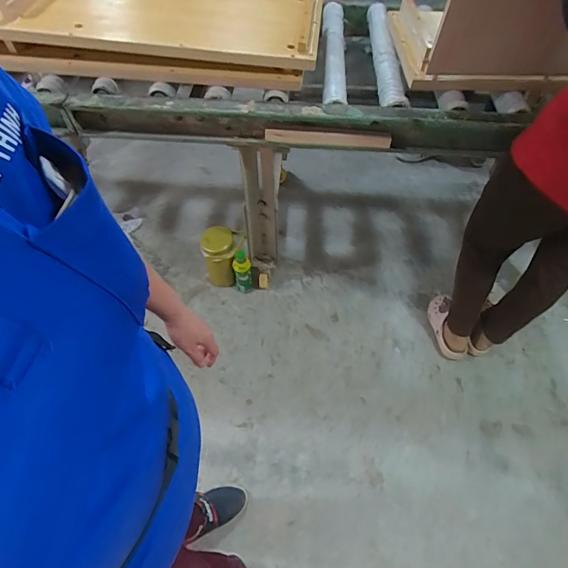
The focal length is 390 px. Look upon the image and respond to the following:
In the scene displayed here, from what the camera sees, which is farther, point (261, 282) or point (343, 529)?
point (261, 282)

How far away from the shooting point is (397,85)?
0.98 m

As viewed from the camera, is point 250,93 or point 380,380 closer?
point 250,93

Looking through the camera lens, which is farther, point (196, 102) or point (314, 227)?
point (314, 227)

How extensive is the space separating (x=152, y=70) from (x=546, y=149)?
3.023ft

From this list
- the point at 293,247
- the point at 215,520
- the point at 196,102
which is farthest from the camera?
the point at 293,247

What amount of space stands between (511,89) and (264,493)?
1.27m

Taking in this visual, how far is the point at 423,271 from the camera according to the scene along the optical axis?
1571mm

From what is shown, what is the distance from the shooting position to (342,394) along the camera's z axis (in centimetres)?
129.6

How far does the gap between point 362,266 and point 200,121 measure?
0.87 m

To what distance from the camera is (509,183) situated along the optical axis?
0.97m

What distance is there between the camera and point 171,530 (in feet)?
1.18

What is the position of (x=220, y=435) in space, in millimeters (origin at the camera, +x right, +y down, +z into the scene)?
(-196, 468, 1220)

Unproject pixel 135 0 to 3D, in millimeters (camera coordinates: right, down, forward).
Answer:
(-416, -796, 1064)

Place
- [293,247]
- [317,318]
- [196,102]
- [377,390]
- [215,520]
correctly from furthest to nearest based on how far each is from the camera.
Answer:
[293,247] → [317,318] → [377,390] → [215,520] → [196,102]

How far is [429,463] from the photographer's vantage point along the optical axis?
1187 mm

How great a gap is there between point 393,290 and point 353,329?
0.795 feet

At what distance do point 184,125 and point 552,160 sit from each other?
85.1 centimetres

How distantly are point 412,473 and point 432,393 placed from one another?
0.26 meters

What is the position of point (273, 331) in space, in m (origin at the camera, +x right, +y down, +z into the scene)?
(-0.038, 0.174, 1.436)

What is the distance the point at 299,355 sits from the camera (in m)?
1.40

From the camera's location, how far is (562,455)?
3.935 feet

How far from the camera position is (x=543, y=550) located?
107.6 centimetres
